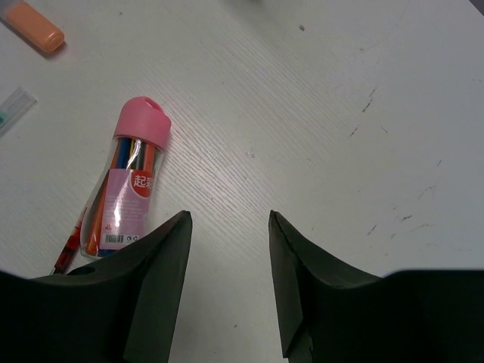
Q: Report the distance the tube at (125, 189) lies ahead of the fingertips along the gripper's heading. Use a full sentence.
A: Depth-wise, along the approach, the tube at (125, 189) lies in front of the fingers by 5.6 cm.
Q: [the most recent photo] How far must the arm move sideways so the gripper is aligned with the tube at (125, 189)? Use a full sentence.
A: The TCP must translate sideways to align with the tube at (125, 189), by 8.2 cm left.
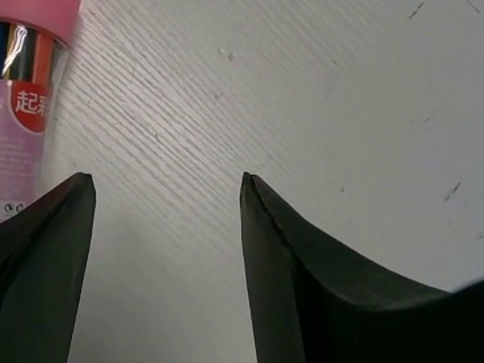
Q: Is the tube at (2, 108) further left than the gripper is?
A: Yes
